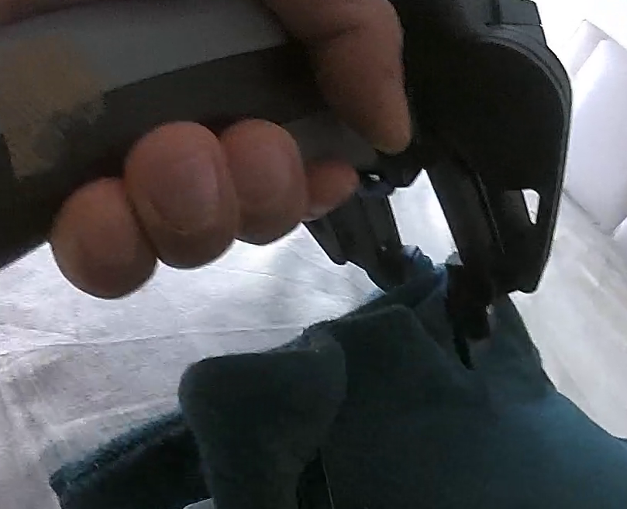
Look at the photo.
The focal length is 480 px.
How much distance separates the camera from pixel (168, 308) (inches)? 6.3 in
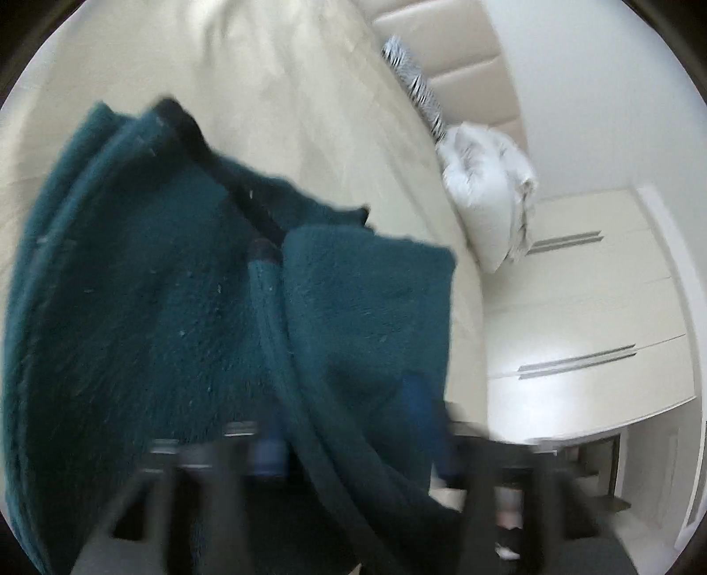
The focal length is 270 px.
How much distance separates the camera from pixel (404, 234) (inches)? 15.2 in
